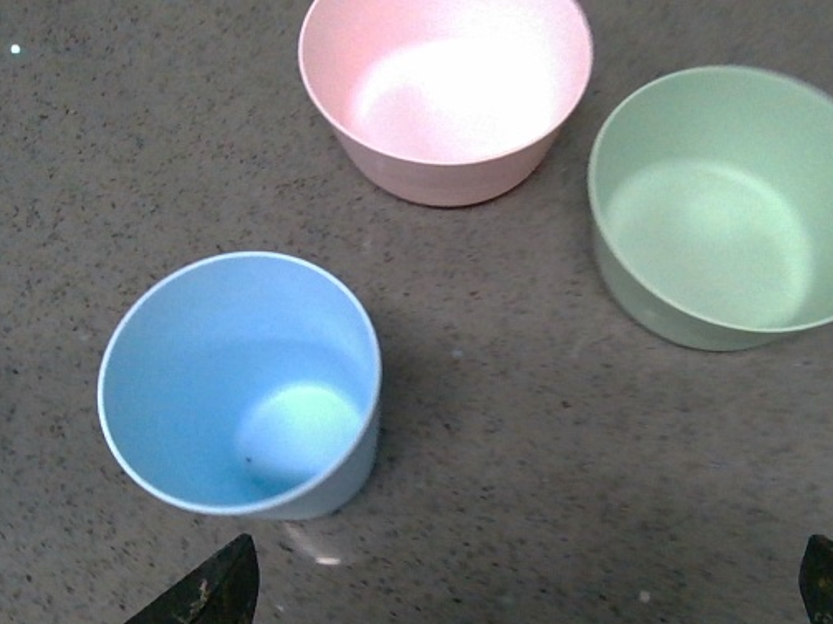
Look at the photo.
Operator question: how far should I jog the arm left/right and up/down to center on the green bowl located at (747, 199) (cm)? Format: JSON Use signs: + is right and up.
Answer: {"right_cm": 11.8, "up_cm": 0.3}
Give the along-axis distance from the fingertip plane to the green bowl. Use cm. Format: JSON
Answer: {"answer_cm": 22.3}
